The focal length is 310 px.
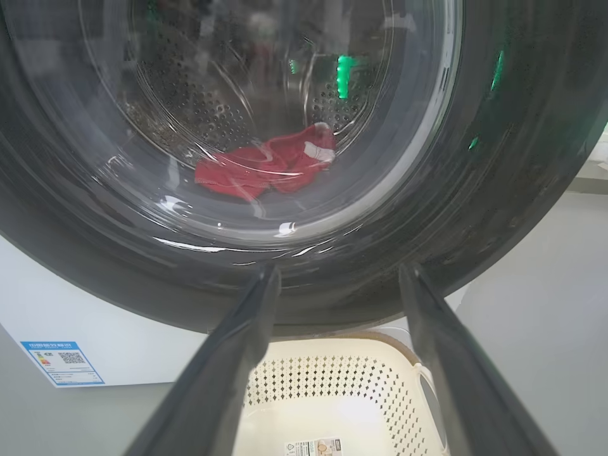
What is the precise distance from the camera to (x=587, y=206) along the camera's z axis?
1133mm

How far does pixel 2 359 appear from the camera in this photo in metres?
0.54

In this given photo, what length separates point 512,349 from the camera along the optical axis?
0.58 m

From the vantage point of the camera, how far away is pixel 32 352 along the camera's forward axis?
42.4 centimetres

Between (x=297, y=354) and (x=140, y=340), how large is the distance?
0.694 ft

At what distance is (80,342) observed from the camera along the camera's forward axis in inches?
16.50

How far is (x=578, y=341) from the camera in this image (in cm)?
59.9

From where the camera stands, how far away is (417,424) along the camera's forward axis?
372 millimetres

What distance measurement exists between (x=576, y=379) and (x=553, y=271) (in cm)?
37.9

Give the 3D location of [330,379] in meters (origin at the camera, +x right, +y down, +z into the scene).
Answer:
(0.043, 0.242, 0.476)

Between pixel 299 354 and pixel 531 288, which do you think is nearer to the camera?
pixel 299 354

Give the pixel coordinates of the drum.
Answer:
(200, 114)

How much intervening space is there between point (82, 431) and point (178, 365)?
0.539 ft

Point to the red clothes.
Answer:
(263,167)

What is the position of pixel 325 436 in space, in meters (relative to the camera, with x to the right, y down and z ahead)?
(0.033, 0.318, 0.448)

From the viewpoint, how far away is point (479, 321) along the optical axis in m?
0.64

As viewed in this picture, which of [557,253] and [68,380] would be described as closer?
[68,380]

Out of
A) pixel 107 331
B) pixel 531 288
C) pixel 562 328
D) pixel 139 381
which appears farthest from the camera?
pixel 531 288

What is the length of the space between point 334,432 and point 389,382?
0.384 feet
